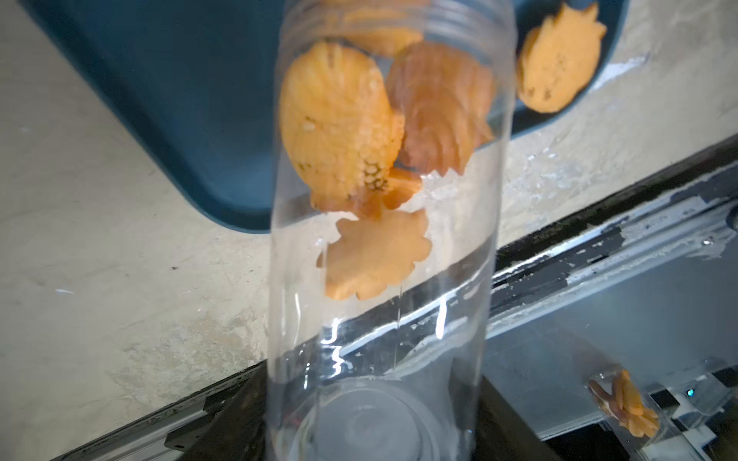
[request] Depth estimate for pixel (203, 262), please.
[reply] 17.2 cm, roughly.
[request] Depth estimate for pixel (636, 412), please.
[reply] 35.0 cm, roughly.
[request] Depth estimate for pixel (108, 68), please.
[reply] 10.4 cm, roughly.
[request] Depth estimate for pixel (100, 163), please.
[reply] 12.9 cm, roughly.
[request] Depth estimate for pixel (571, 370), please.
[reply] 36.6 cm, roughly.
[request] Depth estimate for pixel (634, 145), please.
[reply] 17.4 cm, roughly.
